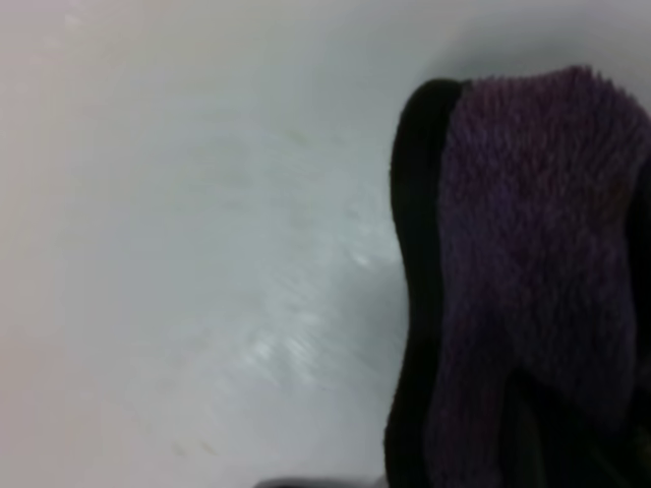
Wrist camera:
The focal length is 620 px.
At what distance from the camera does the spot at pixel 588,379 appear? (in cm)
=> 11.4 cm
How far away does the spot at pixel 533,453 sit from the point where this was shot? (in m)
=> 0.095 m
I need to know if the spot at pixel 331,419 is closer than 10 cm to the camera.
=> no
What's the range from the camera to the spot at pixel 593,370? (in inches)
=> 4.5 in
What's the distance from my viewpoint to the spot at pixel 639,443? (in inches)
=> 4.2 in
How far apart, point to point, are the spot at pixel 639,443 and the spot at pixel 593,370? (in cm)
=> 1.4 cm
